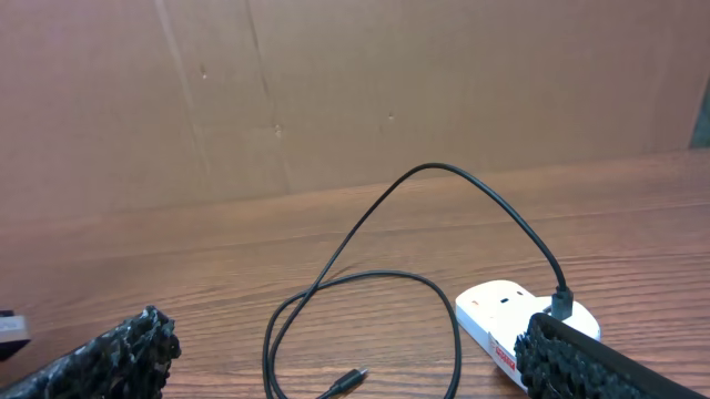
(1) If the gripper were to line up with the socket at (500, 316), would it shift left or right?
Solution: Right
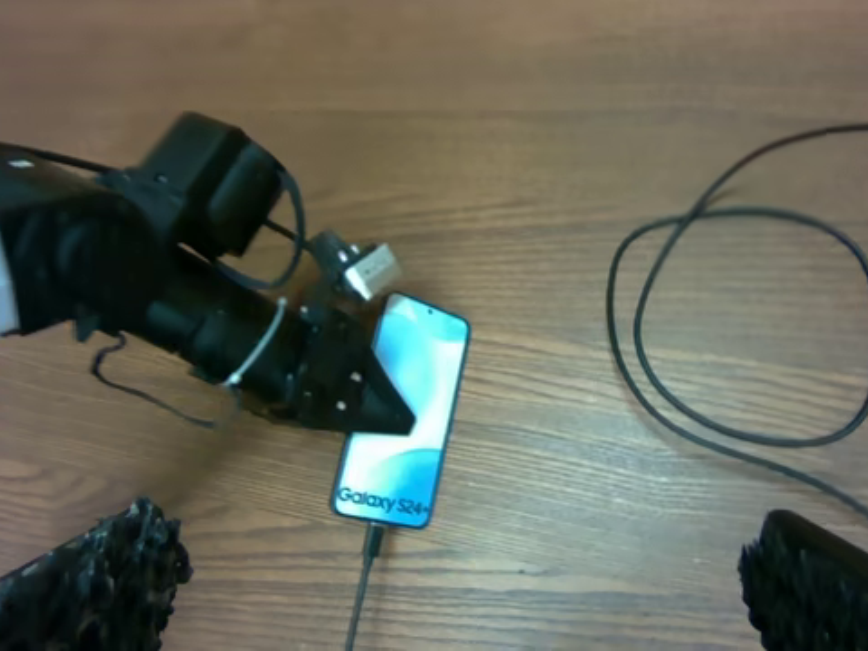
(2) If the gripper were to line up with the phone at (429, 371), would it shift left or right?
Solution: Left
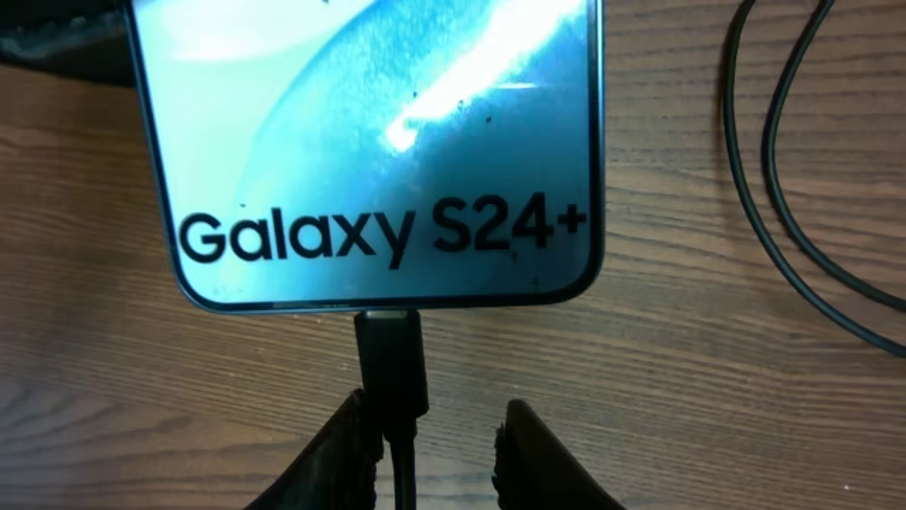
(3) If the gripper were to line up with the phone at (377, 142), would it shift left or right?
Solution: Left
